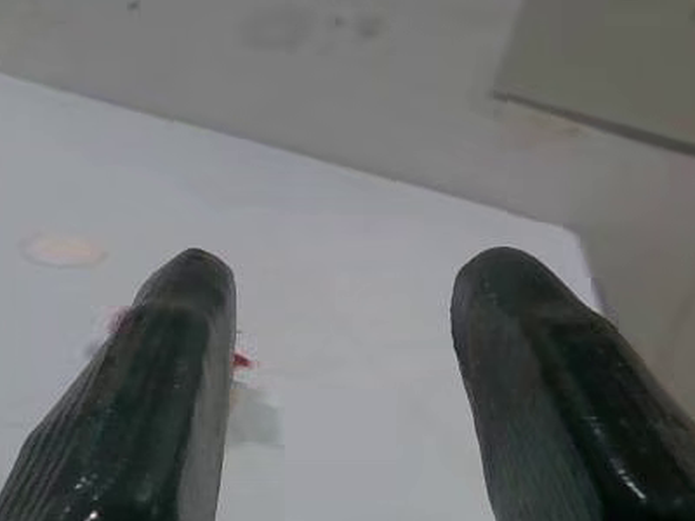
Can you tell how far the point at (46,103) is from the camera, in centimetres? 84 centimeters
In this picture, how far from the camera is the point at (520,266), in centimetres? 9 centimeters
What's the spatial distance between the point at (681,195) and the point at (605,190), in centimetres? 8 centimeters
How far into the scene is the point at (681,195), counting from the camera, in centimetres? 85 centimeters
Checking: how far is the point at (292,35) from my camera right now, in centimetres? 87 centimeters
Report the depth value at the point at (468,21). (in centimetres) 83 centimeters
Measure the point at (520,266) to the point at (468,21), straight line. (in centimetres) 80 centimeters
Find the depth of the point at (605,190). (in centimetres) 86 centimeters
